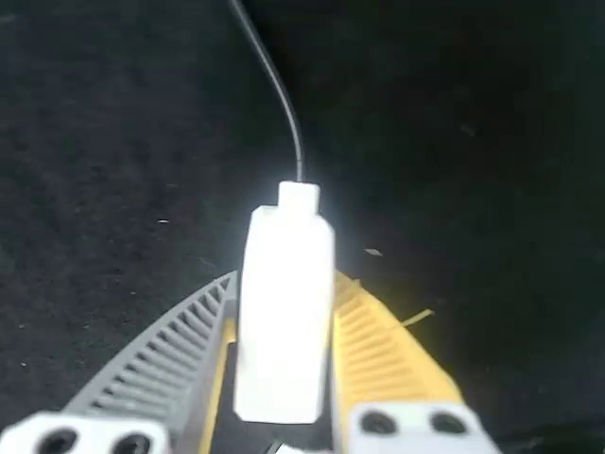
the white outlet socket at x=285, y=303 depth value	4.1 in
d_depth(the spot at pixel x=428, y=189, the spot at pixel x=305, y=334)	1.0 in
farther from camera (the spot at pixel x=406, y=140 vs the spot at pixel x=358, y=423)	The spot at pixel x=406, y=140
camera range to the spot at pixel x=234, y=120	4.4 in
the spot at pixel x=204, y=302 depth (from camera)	4.3 in
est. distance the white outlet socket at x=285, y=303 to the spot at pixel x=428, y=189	2.3 in
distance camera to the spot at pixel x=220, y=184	4.8 in
